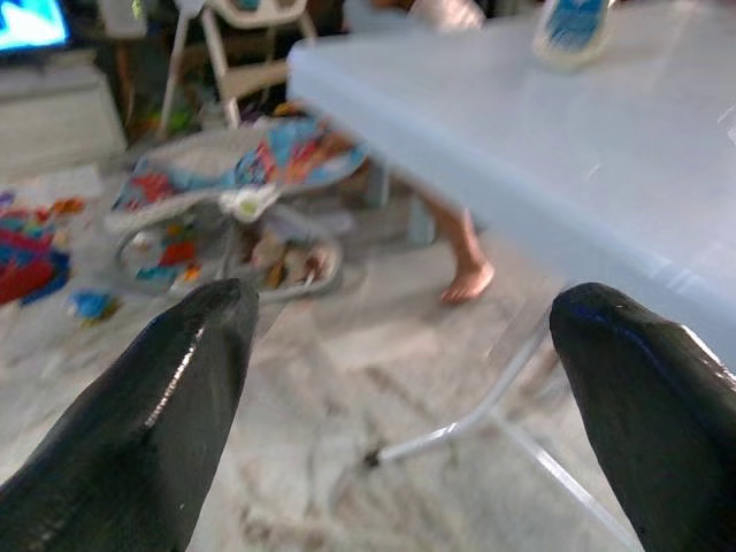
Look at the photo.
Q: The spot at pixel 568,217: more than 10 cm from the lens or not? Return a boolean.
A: true
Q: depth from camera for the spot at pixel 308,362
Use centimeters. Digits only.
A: 106.2
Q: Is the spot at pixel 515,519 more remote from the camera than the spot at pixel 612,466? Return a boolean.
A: true
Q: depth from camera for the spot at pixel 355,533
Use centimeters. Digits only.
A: 81.5
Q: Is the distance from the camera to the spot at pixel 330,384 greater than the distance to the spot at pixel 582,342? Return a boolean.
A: true
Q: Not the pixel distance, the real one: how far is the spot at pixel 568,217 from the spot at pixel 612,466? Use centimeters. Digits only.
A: 19.2
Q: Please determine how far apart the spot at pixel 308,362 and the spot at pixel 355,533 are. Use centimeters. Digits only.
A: 37.1
